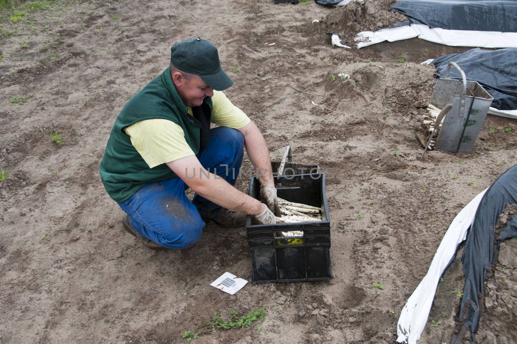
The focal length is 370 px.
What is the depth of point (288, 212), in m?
2.54
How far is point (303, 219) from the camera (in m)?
2.48
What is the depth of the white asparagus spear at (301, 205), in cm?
266.6
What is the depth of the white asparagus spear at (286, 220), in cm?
240.2
